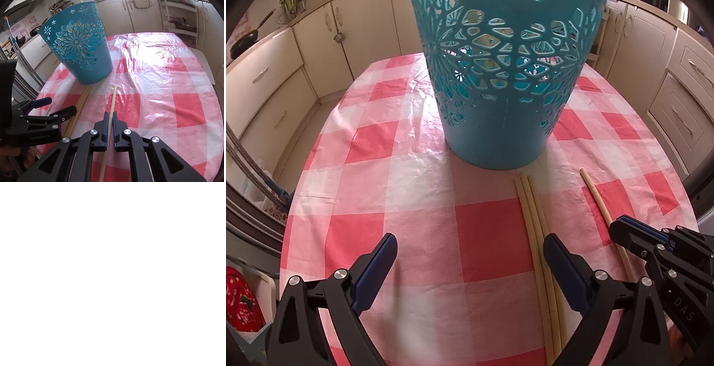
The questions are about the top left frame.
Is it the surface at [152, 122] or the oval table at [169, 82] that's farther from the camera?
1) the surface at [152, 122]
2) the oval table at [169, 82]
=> 2
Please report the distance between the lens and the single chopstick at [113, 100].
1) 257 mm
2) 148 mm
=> 2
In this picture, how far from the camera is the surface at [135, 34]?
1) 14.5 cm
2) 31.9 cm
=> 2
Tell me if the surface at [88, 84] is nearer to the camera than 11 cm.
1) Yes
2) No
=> 2
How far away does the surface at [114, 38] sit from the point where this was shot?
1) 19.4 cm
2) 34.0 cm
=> 2
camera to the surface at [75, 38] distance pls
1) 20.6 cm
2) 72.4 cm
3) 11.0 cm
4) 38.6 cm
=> 3
